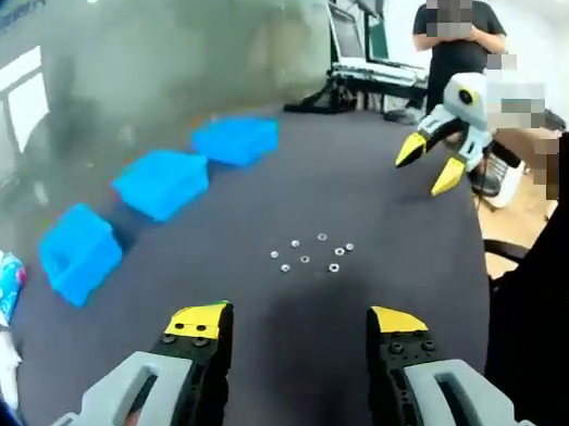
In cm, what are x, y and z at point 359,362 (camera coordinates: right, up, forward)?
(5.7, -11.9, 14.8)

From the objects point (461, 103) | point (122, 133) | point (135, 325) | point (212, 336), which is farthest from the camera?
point (122, 133)

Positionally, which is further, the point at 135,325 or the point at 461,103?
the point at 461,103

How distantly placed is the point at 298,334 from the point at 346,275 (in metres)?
0.077

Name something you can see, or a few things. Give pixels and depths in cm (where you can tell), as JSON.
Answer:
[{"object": "person", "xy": [454, 35]}, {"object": "dark table", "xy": [383, 220], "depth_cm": 27.3}]

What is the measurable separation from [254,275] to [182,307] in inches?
3.25

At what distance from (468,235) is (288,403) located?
282 millimetres

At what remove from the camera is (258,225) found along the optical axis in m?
0.289

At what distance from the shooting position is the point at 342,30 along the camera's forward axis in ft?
2.031

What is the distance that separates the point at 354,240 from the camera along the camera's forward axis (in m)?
0.252

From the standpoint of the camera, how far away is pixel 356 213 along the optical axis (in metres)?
0.288

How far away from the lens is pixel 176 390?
4.4 cm

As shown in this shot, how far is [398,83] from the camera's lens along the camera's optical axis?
0.575 m

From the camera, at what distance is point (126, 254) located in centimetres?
26.4

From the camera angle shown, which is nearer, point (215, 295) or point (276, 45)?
point (215, 295)

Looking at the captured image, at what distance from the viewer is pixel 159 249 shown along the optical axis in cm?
26.9

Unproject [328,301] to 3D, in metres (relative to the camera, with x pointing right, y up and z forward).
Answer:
(0.038, -0.081, 0.197)

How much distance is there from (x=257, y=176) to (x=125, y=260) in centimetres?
24.8
